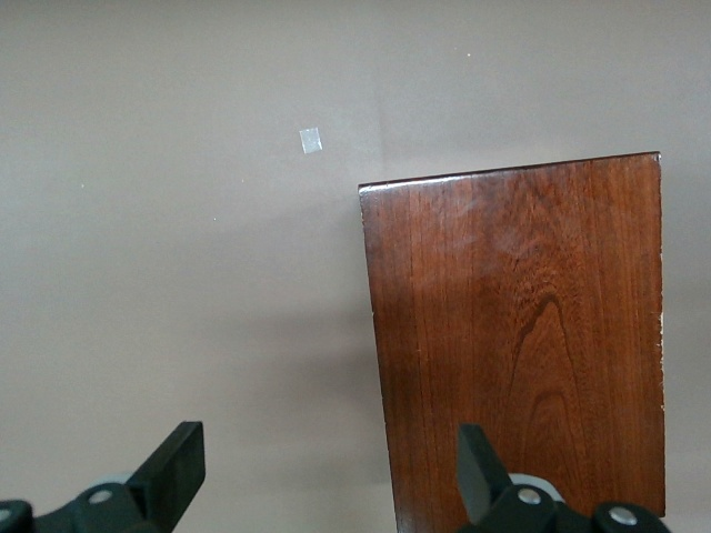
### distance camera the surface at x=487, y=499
11.4 centimeters.

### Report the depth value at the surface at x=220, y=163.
56.9 centimeters.

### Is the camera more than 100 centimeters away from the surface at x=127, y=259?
Nope.

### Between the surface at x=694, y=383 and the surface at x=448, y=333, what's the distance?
46.7 centimeters.

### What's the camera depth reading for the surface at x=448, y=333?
38.3 centimeters.

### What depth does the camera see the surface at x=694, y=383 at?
60.5 centimeters.

